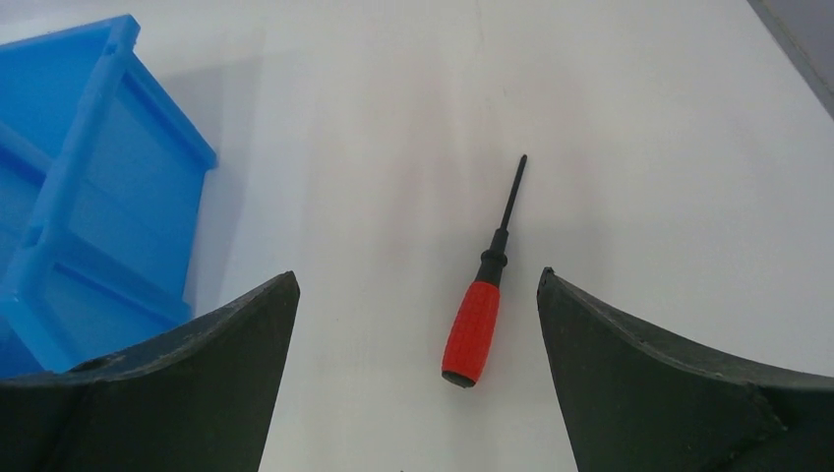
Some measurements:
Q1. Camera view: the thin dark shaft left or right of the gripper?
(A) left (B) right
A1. (B)

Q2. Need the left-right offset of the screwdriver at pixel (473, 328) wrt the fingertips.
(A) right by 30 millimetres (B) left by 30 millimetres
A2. (A)

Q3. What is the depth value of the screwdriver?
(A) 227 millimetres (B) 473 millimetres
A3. (A)

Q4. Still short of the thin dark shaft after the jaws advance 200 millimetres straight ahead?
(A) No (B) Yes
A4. (A)

